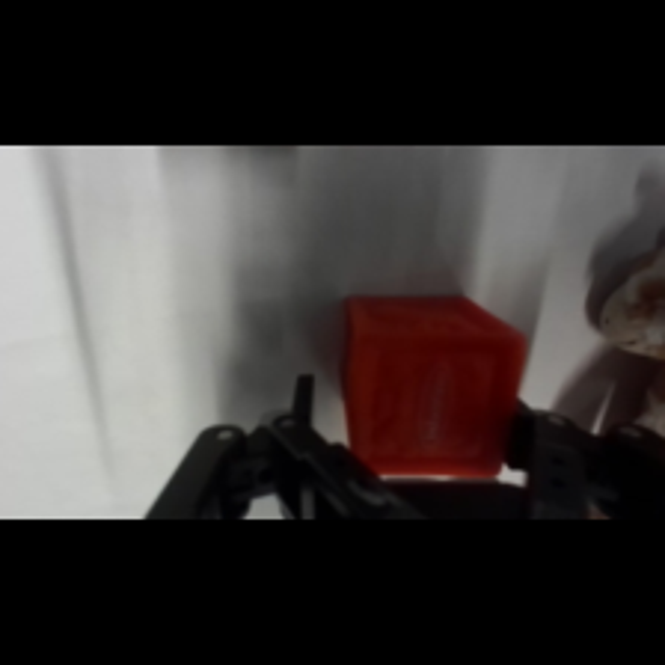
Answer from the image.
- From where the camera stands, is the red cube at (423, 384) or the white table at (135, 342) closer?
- The red cube sits closer.
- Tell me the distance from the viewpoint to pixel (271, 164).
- The camera is 14 cm from pixel (271, 164).
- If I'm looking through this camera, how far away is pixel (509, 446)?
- It's 12 cm away.
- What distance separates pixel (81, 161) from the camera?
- Somewhere near 14 cm.
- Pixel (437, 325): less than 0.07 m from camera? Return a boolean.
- false
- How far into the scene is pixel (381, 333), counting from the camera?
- The depth is 12 cm.
